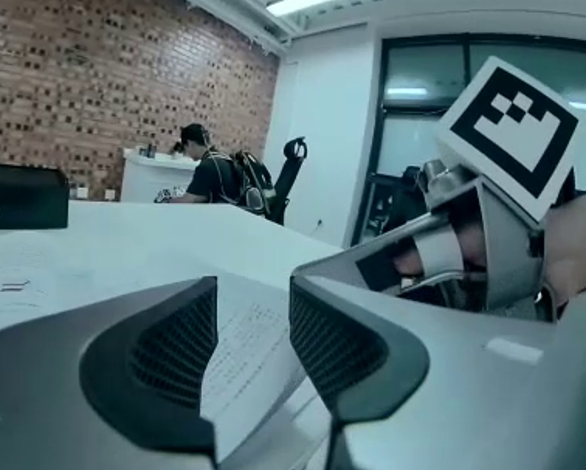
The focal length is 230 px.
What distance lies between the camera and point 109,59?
1145 mm

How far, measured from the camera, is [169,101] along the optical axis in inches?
68.52

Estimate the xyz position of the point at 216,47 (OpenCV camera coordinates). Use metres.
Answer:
(-0.774, -1.974, 1.850)

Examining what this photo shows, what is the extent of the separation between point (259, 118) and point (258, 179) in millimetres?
1811

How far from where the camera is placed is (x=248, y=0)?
154.5 centimetres

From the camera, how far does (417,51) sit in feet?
6.577

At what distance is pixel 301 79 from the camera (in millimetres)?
2505

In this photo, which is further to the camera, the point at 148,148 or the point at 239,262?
the point at 148,148

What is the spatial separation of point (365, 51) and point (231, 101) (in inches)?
64.49

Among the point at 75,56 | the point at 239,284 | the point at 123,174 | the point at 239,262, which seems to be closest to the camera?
the point at 239,284

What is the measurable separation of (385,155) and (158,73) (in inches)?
99.60

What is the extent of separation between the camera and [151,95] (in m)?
1.573

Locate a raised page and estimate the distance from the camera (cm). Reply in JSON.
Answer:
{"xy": [251, 359], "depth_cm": 21.9}

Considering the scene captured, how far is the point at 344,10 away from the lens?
1.892m

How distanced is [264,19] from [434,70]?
2.167 m

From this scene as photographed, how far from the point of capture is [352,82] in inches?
86.15

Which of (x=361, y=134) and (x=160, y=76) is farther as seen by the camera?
(x=361, y=134)

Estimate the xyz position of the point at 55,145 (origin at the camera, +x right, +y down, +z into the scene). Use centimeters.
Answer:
(-180.5, -56.4, 112.7)
